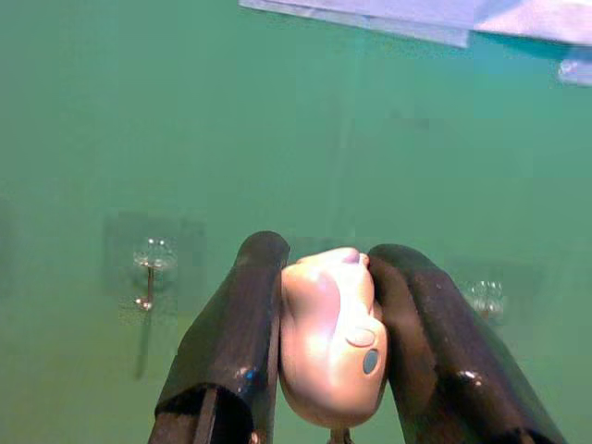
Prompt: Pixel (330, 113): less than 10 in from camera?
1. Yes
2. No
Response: 1. Yes

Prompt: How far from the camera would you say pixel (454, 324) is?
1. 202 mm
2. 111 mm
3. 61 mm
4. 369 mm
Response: 3. 61 mm

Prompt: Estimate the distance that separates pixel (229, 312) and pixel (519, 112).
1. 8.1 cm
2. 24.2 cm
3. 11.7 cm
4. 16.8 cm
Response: 4. 16.8 cm

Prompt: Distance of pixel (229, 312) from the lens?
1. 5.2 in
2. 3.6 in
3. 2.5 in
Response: 3. 2.5 in

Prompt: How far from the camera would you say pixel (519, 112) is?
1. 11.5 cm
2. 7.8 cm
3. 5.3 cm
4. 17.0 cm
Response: 4. 17.0 cm

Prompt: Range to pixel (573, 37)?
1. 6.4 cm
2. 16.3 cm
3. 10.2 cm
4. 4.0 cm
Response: 2. 16.3 cm

